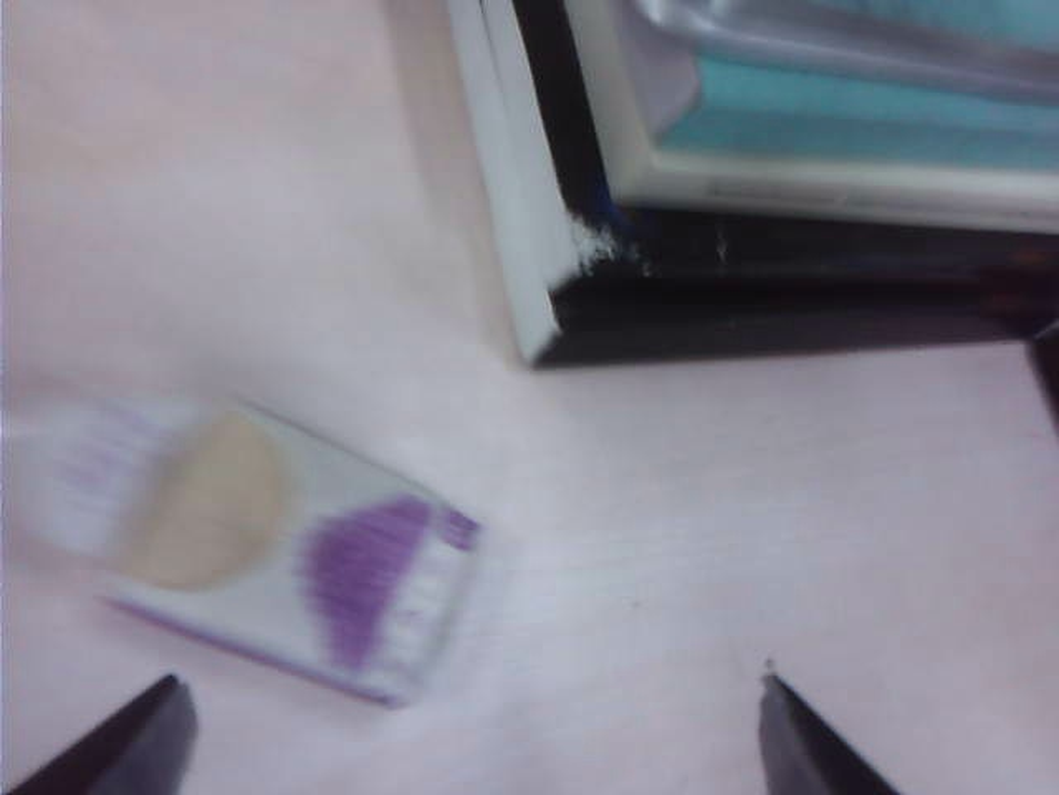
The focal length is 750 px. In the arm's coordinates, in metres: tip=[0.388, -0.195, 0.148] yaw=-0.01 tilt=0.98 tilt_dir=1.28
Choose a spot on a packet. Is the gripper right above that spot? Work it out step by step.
Packet: pixel (267, 555)
Where the gripper would land: (326, 715)
Gap right in the picture ≈ -0.022 m
Gap up in the picture ≈ 0.035 m
Picture right, in the arm's axes = (cos(yaw), sin(yaw)) = (cos(-0.01), sin(-0.01)) = (1.000, -0.010)
Picture up, in the arm's axes = (-sin(yaw), cos(yaw)) = (0.010, 1.000)
Move = gap right × picture right + gap up × picture up = -0.022 × (1.000, -0.010) + 0.035 × (0.010, 1.000) = (-0.022, 0.035) m
New position = tip + move = (0.388, -0.195) + (-0.022, 0.035) = (0.366, -0.160) m
Distance to move = √((-0.022)² + 0.035²) = 0.041 m
Lined up (within 0.02 m)? 0.041 ≥ 0.02, so no
